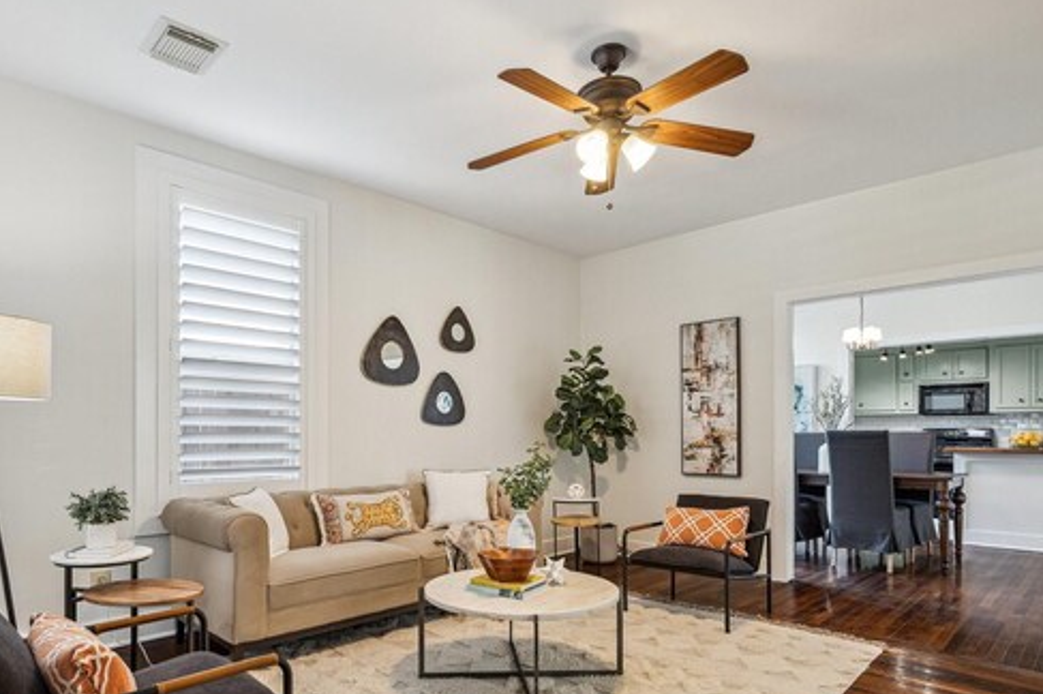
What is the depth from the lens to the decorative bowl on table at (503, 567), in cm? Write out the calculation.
Opposite edges: (479, 561), (535, 561)
Actual size across the line of sight ~ 26.3 cm
Size in the image = 535 - 479 = 56 px
Focal length ~ 640 px
Depth = focal length * actual size / size in the image = 640 * 26.3 / 56 = 300.6 cm
